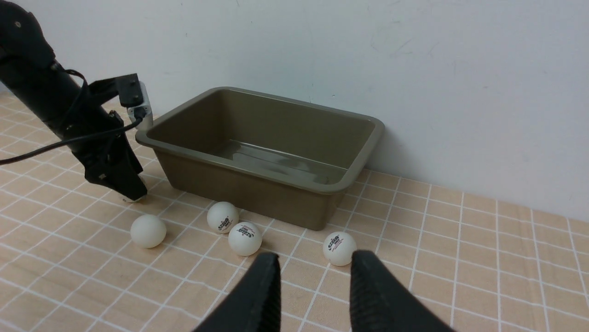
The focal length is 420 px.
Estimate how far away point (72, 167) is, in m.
0.65
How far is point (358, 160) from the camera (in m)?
0.54
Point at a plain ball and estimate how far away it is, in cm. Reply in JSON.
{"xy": [148, 227], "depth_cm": 49.4}
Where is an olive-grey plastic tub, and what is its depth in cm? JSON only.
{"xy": [267, 152], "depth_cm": 71.8}
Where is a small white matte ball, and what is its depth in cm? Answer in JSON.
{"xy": [223, 213], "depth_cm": 52.0}
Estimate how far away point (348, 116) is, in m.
0.65
